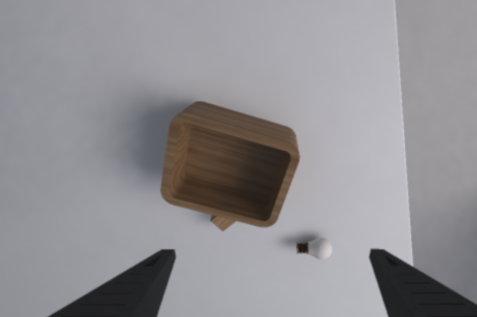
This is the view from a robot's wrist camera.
Gripper pointing at the bin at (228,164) with under 0.04 m of offset from its axis? -> No.
Left or right: where is the bulb relative to the jaws? -> Right.
Distance of point (400,192) from the lens? -> 0.320 m.
Give the lateral move that would center the gripper on the cube. -> 0.059 m to the left.
